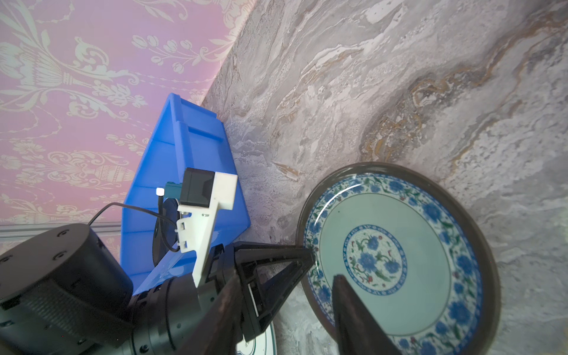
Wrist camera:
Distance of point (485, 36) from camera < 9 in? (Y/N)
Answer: Y
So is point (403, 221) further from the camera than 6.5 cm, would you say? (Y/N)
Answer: Y
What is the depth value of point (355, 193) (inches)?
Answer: Approx. 7.4 in
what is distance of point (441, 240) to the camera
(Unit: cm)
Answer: Approx. 14.2 cm
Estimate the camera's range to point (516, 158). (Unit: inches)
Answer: Approx. 5.0 in
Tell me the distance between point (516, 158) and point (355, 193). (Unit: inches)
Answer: Approx. 4.1 in
